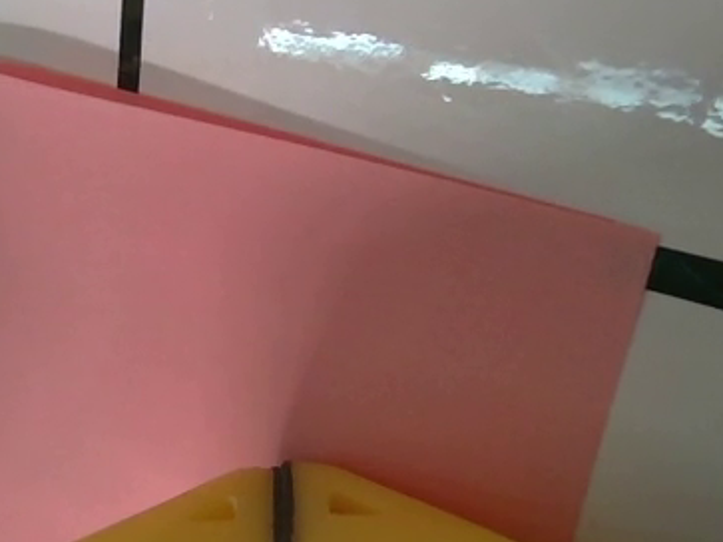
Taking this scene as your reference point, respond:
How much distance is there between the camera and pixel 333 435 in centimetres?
9.0

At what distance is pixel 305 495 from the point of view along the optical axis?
82 mm

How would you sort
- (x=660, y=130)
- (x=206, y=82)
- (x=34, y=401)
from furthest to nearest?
(x=34, y=401) → (x=206, y=82) → (x=660, y=130)

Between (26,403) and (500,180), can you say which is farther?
(26,403)

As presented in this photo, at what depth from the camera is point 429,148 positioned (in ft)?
0.259

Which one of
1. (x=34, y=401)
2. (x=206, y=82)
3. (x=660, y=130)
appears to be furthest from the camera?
(x=34, y=401)

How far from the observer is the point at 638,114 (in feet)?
0.226

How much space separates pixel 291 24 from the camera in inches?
3.28

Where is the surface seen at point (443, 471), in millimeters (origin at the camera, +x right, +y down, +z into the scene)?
(8, 21, 85)

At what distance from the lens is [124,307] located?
102mm

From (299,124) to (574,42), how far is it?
0.030 metres

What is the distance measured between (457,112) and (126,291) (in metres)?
0.050

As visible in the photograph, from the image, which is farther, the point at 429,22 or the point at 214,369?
the point at 214,369

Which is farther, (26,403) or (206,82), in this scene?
(26,403)

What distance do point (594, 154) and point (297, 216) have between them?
3.1 centimetres

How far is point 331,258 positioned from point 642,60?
0.118 feet

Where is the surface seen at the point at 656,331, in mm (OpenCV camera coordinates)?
(25, 5, 72)

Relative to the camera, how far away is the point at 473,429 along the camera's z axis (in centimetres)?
8.2

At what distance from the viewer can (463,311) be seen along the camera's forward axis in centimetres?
8.0

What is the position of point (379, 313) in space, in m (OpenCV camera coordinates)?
(0.002, 0.004, 0.084)

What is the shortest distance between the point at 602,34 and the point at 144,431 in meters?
0.075

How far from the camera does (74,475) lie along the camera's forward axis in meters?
0.115
